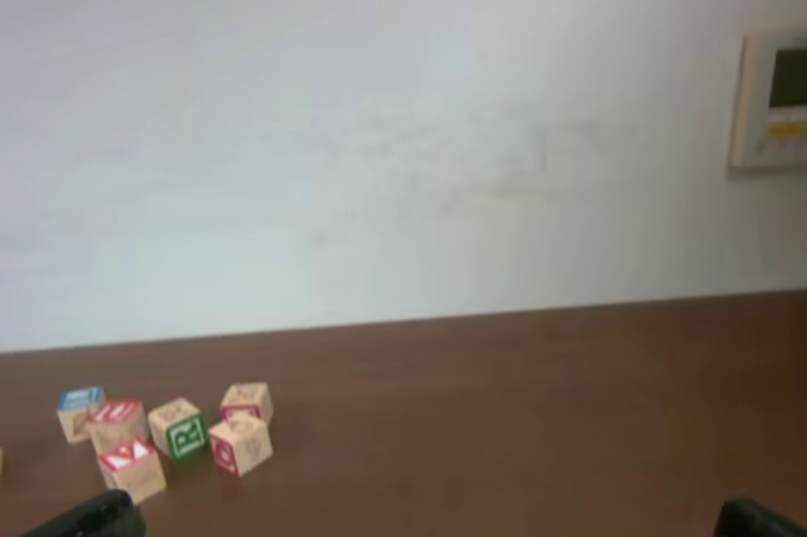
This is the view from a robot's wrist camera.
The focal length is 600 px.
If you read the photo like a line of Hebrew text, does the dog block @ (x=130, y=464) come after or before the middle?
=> after
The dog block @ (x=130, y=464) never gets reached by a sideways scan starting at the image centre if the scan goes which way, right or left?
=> right
